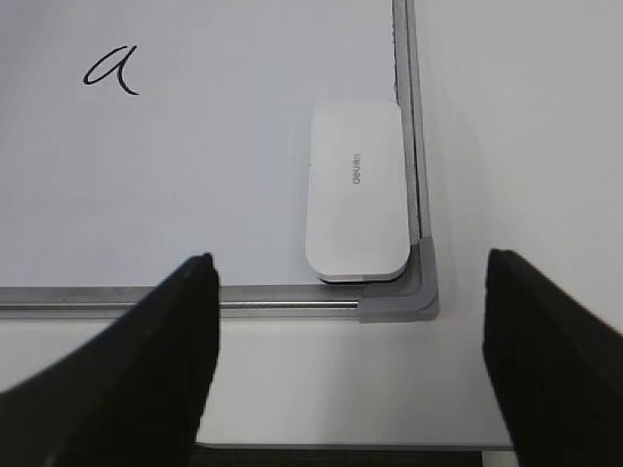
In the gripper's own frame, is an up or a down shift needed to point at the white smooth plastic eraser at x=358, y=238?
down
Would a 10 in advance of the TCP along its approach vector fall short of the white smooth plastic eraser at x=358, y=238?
no
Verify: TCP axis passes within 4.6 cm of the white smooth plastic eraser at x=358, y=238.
no
